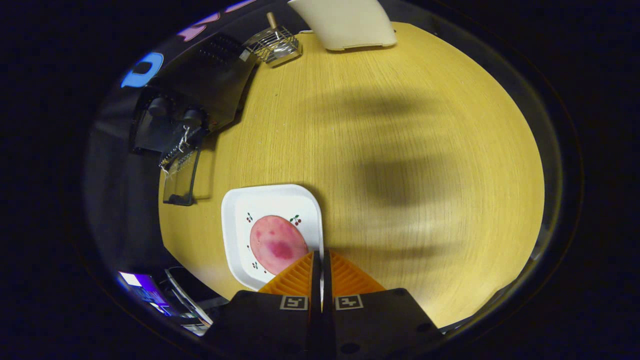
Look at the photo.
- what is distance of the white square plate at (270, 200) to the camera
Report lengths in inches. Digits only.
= 7.1
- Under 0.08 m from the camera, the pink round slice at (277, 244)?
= Nope.
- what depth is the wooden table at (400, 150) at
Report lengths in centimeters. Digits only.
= 13.9
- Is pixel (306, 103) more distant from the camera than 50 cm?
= Nope.
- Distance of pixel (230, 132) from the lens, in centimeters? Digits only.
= 26.1
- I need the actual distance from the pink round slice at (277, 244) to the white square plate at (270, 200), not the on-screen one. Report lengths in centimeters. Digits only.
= 6.0
